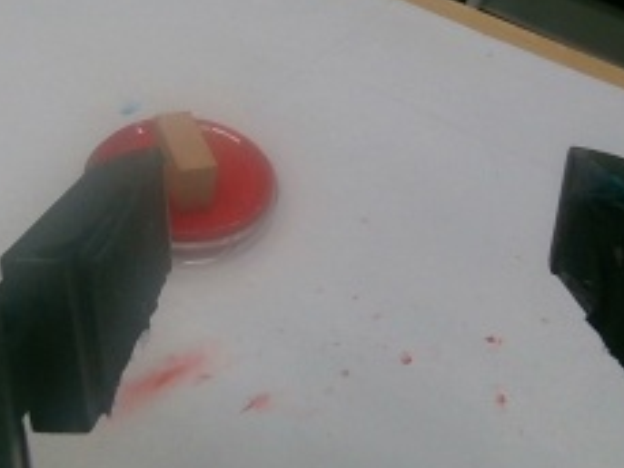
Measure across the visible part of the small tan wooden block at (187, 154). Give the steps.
True span ≈ 3.9 cm
Opposite edges: (180, 113), (197, 207)
Span in the image = sqrt((197 - 180)^2 + (207 - 113)^2) = 96 px
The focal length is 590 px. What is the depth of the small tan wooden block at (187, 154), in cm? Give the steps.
Depth = focal length * true span / span in the image = 590 * 3.9 / 96 = 24.0 cm
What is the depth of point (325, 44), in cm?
39.7
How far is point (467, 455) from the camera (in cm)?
19.6
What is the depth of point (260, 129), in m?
0.309
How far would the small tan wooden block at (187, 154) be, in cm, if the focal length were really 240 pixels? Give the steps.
Depth = focal length * true span / span in the image = 240 * 3.9 / 96 = 9.8 cm
